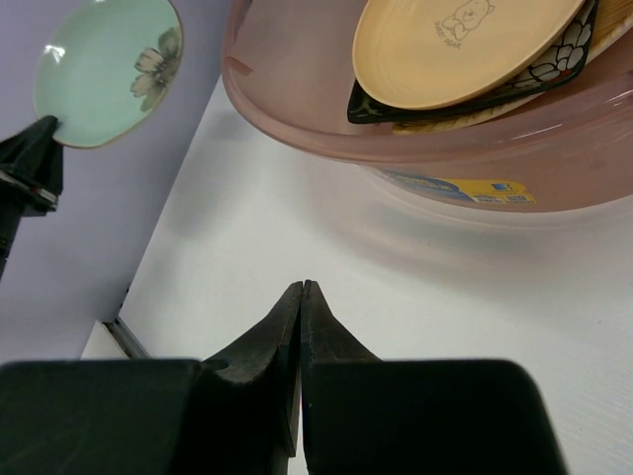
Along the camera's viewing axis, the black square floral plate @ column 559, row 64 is 24.8 cm out.
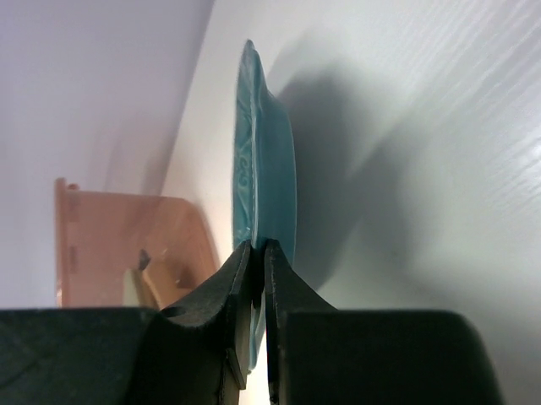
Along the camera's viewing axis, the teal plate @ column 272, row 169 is 15.9 cm out.
